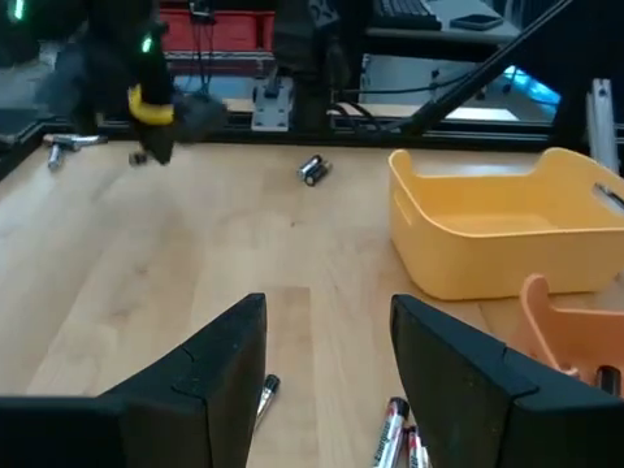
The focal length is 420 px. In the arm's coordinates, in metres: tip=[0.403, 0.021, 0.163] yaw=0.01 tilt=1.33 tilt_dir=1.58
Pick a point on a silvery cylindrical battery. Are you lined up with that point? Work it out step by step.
Silvery cylindrical battery: pixel (389, 449)
Going straight down, the gripper lands: below the picture
Gap right in the picture ≈ 0.045 m
Gap up in the picture ≈ 0.054 m
Picture right, in the arm's axes = (cos(yaw), sin(yaw)) = (cos(0.01), sin(0.01)) = (1.000, 0.010)
Picture up, in the arm's axes = (-sin(yaw), cos(yaw)) = (-0.010, 1.000)
Move = gap right × picture right + gap up × picture up = 0.045 × (1.000, 0.010) + 0.054 × (-0.010, 1.000) = (0.044, 0.054) m
New position = tip + move = (0.403, 0.021) + (0.044, 0.054) = (0.447, 0.075) m
Length of the move = √(0.044² + 0.054²) = 0.070 m
Lined up (within 0.02 m)? 0.070 ≥ 0.02, so no
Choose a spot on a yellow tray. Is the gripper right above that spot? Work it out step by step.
Yellow tray: pixel (557, 202)
Going straight down, the gripper lands: below the picture
Gap right in the picture ≈ 0.255 m
Gap up in the picture ≈ 0.297 m
Picture right, in the arm's axes = (cos(yaw), sin(yaw)) = (cos(0.01), sin(0.01)) = (1.000, 0.010)
Picture up, in the arm's axes = (-sin(yaw), cos(yaw)) = (-0.010, 1.000)
Move = gap right × picture right + gap up × picture up = 0.255 × (1.000, 0.010) + 0.297 × (-0.010, 1.000) = (0.252, 0.300) m
New position = tip + move = (0.403, 0.021) + (0.252, 0.300) = (0.655, 0.321) m
Length of the move = √(0.252² + 0.300²) = 0.392 m
Lined up (within 0.02 m)? 0.392 ≥ 0.02, so no
